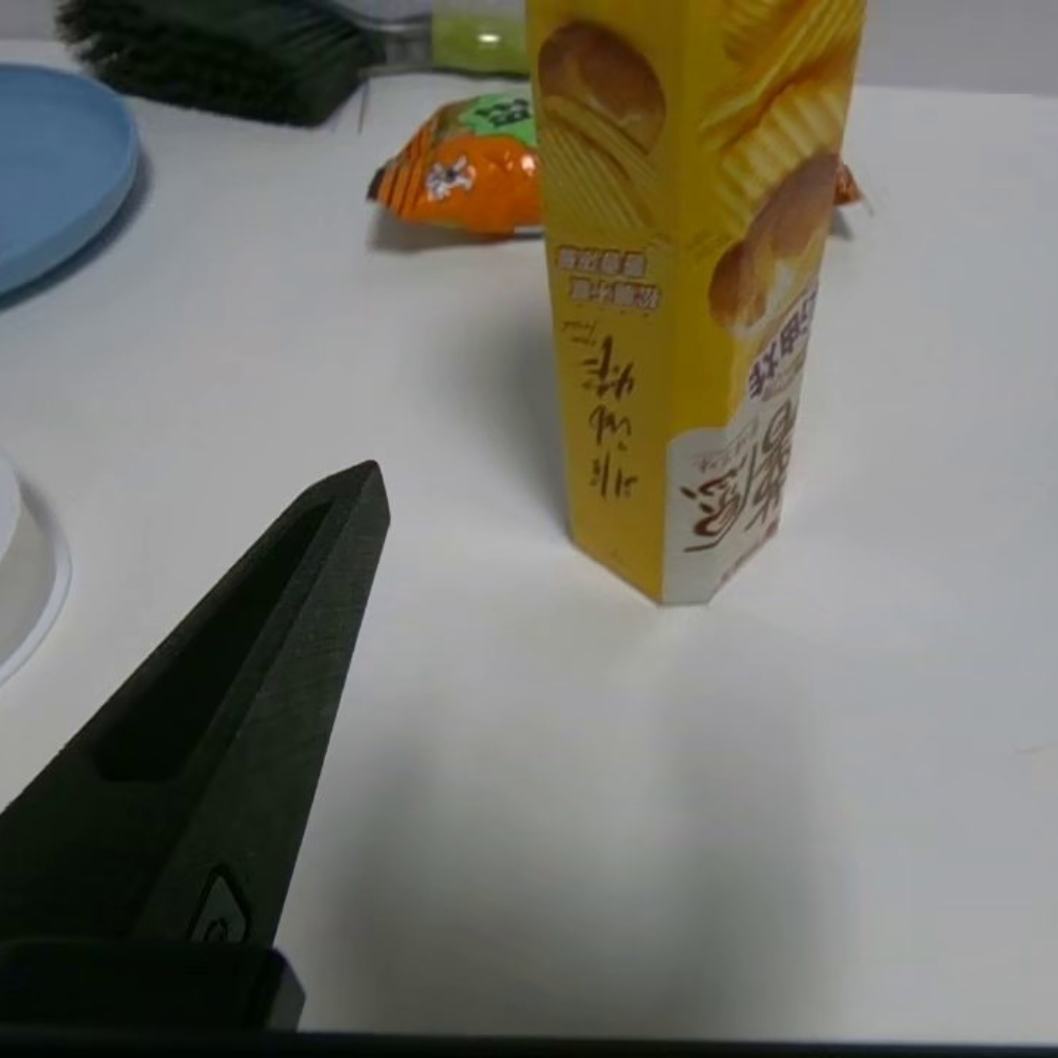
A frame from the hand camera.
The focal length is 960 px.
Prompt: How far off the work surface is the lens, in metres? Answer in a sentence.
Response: The lens's height over the work surface is 0.257 m.

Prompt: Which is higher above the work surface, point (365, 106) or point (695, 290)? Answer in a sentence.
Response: The one that's higher is point (695, 290).

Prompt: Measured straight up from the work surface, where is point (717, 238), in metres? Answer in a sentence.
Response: Measured up from the work surface, point (717, 238) is at 0.138 m.

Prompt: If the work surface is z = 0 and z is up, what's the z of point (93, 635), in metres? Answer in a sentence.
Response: Point (93, 635) is 0.000 m above the work surface.

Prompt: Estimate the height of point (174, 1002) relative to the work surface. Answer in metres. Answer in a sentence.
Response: Measured up from the work surface, point (174, 1002) is at 0.197 m.

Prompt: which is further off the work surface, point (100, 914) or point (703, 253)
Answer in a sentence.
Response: The one that's higher is point (100, 914).

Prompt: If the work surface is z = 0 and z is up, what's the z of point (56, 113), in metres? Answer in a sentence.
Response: Measured up from the work surface, point (56, 113) is at 0.016 m.

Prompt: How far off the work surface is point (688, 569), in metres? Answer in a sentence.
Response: Relative to the work surface, the height of point (688, 569) is 0.020 m.

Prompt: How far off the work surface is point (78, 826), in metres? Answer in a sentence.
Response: Point (78, 826) is 0.190 m above the work surface.

